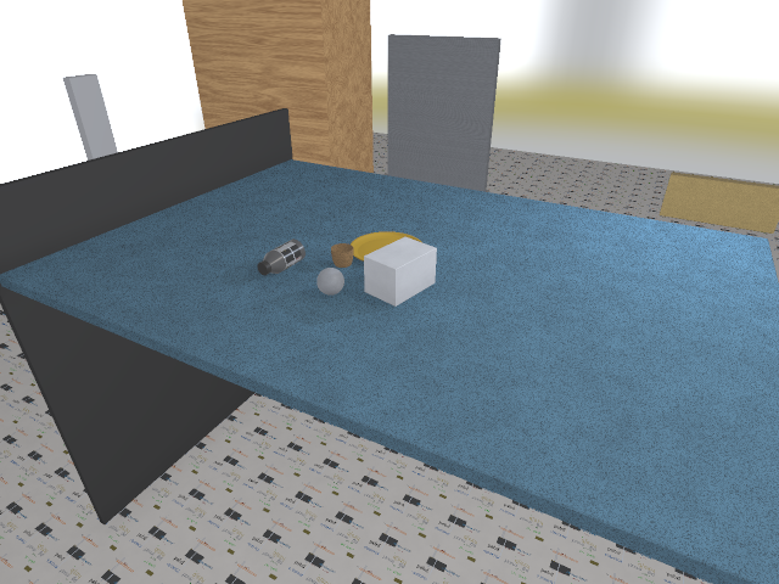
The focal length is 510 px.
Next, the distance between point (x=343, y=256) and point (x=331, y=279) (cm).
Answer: 13
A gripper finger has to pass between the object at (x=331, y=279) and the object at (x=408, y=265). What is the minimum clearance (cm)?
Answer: 4
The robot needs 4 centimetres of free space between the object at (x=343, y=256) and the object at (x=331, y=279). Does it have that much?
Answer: Yes
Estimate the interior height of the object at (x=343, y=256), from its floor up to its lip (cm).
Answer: 3
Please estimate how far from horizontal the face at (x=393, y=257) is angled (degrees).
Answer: 0
